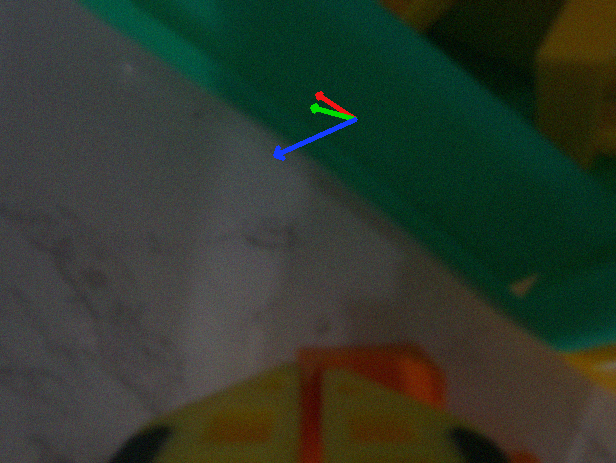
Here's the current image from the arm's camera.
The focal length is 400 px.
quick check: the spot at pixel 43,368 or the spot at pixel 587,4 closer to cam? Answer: The spot at pixel 587,4
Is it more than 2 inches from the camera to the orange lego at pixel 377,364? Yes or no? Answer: Yes
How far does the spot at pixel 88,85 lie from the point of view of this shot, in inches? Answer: 3.7 inches
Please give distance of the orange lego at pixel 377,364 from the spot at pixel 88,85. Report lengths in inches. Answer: 3.7 inches
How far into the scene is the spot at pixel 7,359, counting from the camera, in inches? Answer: 3.8 inches
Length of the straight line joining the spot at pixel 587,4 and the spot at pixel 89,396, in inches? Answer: 5.1 inches
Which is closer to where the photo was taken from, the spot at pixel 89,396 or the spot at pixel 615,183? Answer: The spot at pixel 615,183
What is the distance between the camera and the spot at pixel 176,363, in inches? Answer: 3.9 inches
